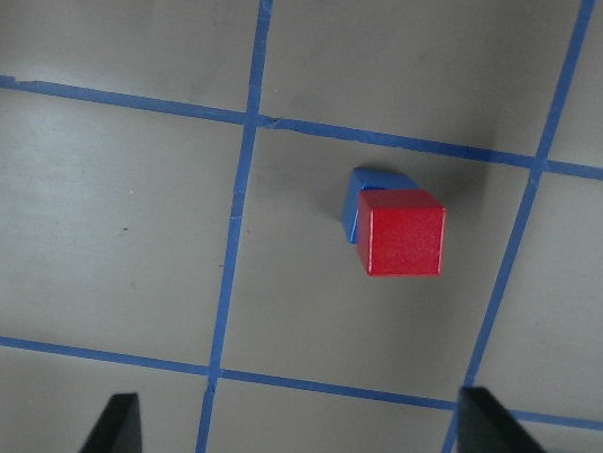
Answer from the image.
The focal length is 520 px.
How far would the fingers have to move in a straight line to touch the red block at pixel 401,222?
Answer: 0.206 metres
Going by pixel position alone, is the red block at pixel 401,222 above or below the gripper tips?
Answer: above
